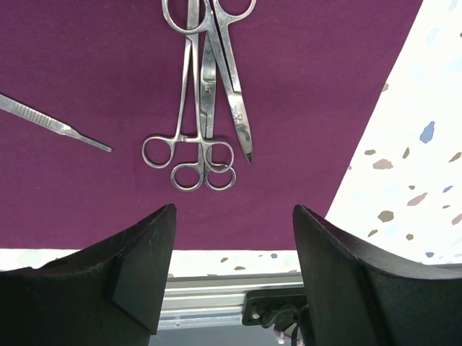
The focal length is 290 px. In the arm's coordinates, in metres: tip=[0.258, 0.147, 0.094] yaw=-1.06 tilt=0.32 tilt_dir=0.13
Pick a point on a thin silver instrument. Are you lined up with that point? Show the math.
Thin silver instrument: at (9, 104)
Where the gripper would land: (222, 142)
Error right in the image ≈ -0.139 m
Error up in the image ≈ 0.037 m
Image right, in the arm's axes = (cos(yaw), sin(yaw)) = (cos(-1.06), sin(-1.06)) = (0.489, -0.872)
Image up, in the arm's axes = (-sin(yaw), cos(yaw)) = (0.872, 0.489)
Move = error right × image right + error up × image up = -0.139 × (0.489, -0.872) + 0.037 × (0.872, 0.489) = (-0.036, 0.139) m
Goal = tip + move = (0.258, 0.147) + (-0.036, 0.139) = (0.222, 0.286) m
Length of the move = √((-0.036)² + 0.139²) = 0.144 m
Lined up (within 0.02 m)? 0.144 ≥ 0.02, so no
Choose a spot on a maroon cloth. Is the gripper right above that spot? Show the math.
Maroon cloth: at (95, 64)
Where the gripper would land: (222, 142)
Error right in the image ≈ -0.078 m
Error up in the image ≈ 0.060 m
Image right, in the arm's axes = (cos(yaw), sin(yaw)) = (cos(-1.06), sin(-1.06)) = (0.489, -0.872)
Image up, in the arm's axes = (-sin(yaw), cos(yaw)) = (0.872, 0.489)
Move = error right × image right + error up × image up = -0.078 × (0.489, -0.872) + 0.060 × (0.872, 0.489) = (0.014, 0.097) m
Goal = tip + move = (0.258, 0.147) + (0.014, 0.097) = (0.272, 0.244) m
Length of the move = √(0.014² + 0.097²) = 0.098 m
Lined up (within 0.02 m)? 0.098 ≥ 0.02, so no
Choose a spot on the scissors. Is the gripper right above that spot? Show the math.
Scissors: at (229, 77)
Where the gripper would land: (222, 142)
Error right in the image ≈ 0.007 m
Error up in the image ≈ 0.049 m
Image right, in the arm's axes = (cos(yaw), sin(yaw)) = (cos(-1.06), sin(-1.06)) = (0.489, -0.872)
Image up, in the arm's axes = (-sin(yaw), cos(yaw)) = (0.872, 0.489)
Move = error right × image right + error up × image up = 0.007 × (0.489, -0.872) + 0.049 × (0.872, 0.489) = (0.046, 0.018) m
Goal = tip + move = (0.258, 0.147) + (0.046, 0.018) = (0.304, 0.165) m
Length of the move = √(0.046² + 0.018²) = 0.049 m
Lined up (within 0.02 m)? 0.049 ≥ 0.02, so no
